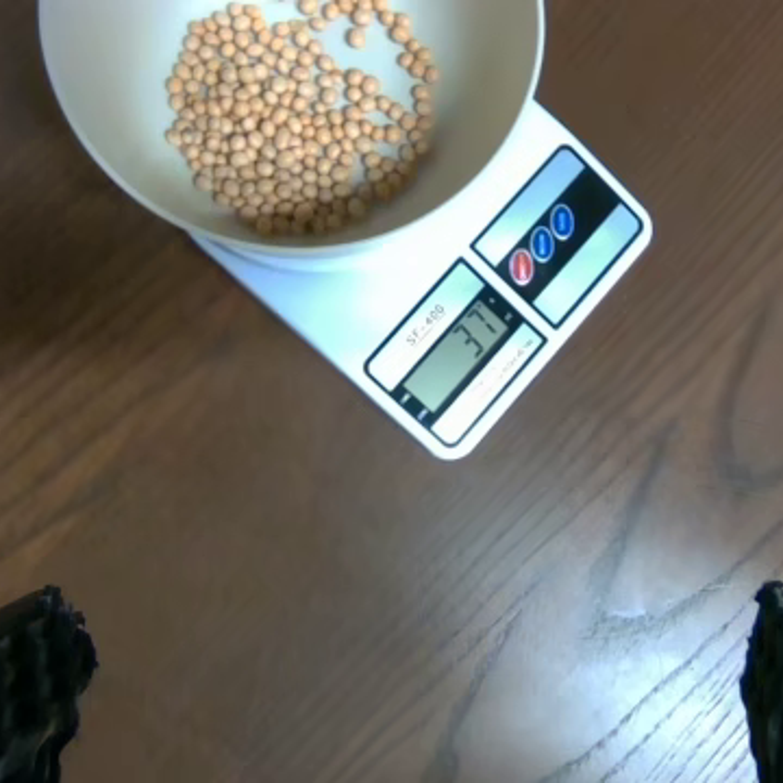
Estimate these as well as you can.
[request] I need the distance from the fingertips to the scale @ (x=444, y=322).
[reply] 9.0 inches
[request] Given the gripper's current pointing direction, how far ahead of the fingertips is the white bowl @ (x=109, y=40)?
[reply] 8.4 inches
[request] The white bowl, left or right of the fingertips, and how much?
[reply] 4.4 inches to the left
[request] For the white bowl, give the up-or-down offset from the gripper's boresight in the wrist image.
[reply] 3.0 inches up
